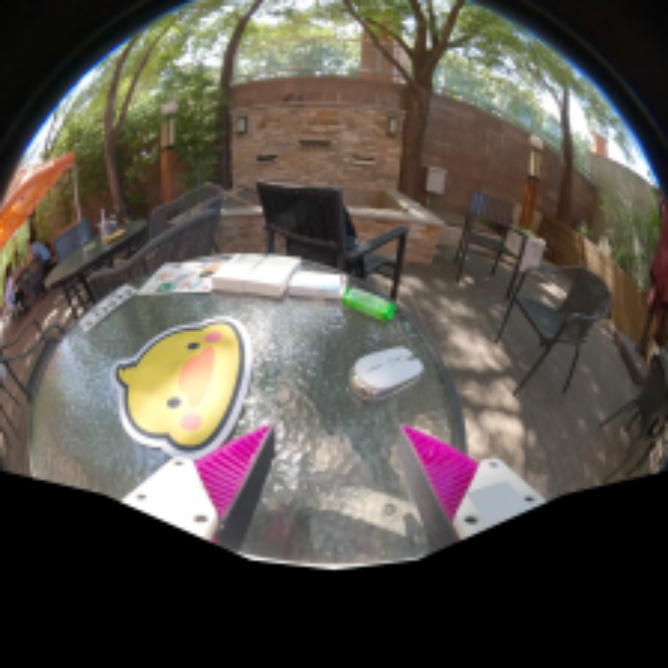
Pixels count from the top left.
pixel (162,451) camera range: 22.2 cm.
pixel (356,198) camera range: 365.0 cm.
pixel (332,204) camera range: 80.9 cm.
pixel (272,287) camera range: 46.3 cm.
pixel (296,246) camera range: 110.3 cm.
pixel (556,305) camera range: 207.0 cm.
